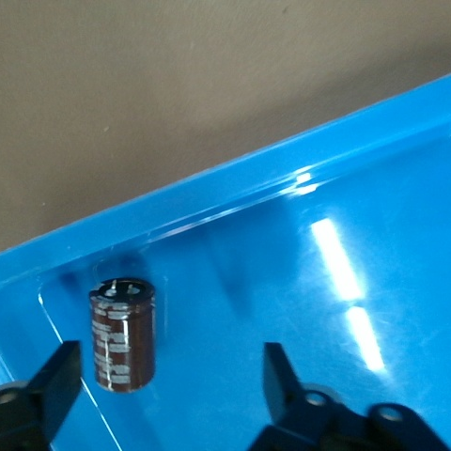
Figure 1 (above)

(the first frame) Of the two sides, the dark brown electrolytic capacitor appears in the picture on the left.
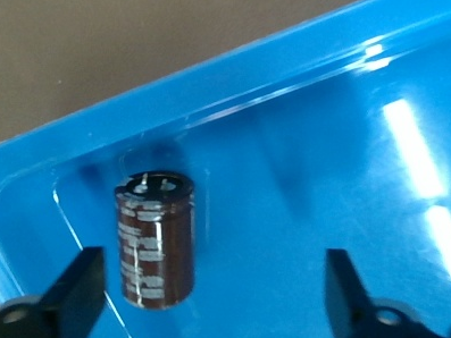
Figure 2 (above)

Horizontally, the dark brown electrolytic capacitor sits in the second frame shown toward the left.
